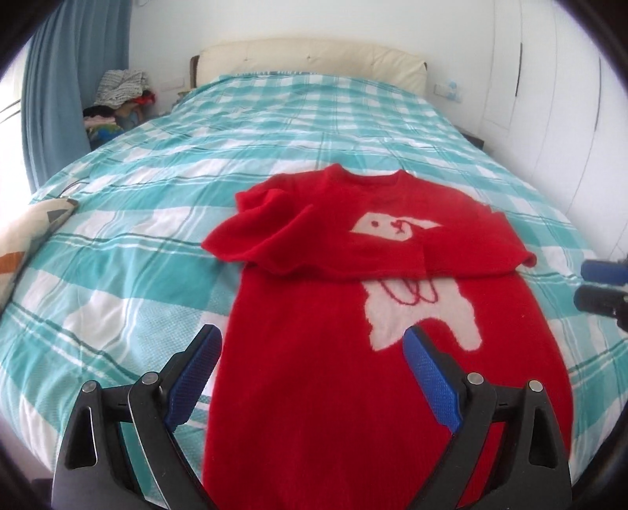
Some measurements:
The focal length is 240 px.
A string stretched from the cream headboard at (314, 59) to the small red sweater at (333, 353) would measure 1704 millimetres.
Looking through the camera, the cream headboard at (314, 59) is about 1173 millimetres away.
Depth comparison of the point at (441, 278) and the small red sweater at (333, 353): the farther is the point at (441, 278).
